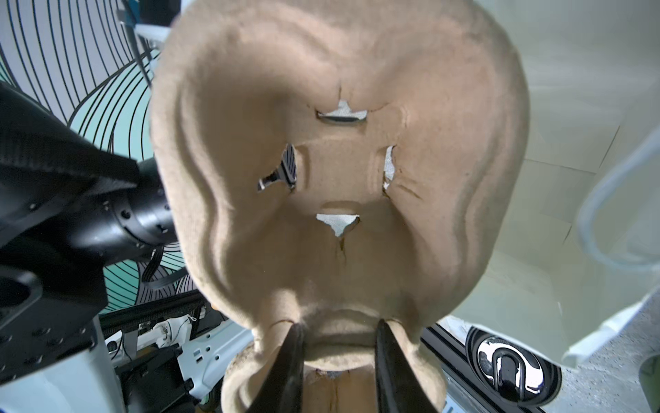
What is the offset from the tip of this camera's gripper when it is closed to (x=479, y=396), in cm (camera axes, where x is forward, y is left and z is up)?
(27.3, -22.7, -23.6)

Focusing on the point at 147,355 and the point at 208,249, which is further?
the point at 147,355

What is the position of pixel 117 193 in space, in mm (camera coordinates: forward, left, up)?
(139, 132, 6)

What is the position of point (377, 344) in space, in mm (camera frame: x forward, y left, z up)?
(85, -15, -48)

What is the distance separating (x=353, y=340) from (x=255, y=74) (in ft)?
0.294

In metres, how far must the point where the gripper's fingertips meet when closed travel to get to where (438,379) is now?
0.045

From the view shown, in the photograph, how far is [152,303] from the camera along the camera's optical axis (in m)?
0.562

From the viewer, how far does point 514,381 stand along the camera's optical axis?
0.253 meters

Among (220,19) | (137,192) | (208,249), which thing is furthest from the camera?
(137,192)

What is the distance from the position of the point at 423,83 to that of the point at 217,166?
6.2 cm

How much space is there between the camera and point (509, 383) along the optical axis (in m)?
0.257

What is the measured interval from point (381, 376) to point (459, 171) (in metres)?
0.068

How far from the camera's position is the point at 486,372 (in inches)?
10.77

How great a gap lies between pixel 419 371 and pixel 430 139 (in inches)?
3.34

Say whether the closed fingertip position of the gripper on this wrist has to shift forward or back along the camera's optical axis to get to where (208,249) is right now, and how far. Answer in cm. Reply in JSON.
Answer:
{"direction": "back", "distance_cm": 2.3}

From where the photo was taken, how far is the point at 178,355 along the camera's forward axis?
0.317 m

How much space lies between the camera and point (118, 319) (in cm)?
52.4

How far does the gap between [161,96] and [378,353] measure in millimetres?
97

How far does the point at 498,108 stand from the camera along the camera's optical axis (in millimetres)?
60

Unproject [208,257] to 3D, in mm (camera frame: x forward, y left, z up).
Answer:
(73, 40, -16)

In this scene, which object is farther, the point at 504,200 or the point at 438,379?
the point at 438,379

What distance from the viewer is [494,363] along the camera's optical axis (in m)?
0.268

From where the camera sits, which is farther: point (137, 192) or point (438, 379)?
point (137, 192)

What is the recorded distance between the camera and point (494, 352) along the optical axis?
0.269 m

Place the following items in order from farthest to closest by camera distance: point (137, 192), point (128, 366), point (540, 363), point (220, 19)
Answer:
point (128, 366) → point (540, 363) → point (137, 192) → point (220, 19)

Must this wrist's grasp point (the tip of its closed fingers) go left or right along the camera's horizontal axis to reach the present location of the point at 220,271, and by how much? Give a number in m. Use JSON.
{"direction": "left", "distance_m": 0.038}

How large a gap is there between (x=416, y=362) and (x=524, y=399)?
0.876 ft
